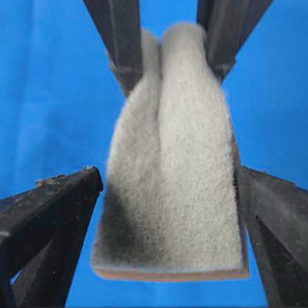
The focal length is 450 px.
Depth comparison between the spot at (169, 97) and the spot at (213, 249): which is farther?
The spot at (169, 97)
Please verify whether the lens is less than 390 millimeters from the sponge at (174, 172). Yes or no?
Yes
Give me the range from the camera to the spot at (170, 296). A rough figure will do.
Roughly 285 millimeters
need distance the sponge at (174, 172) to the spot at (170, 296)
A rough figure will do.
Roughly 152 millimeters
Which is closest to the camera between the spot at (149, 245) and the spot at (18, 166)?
The spot at (149, 245)
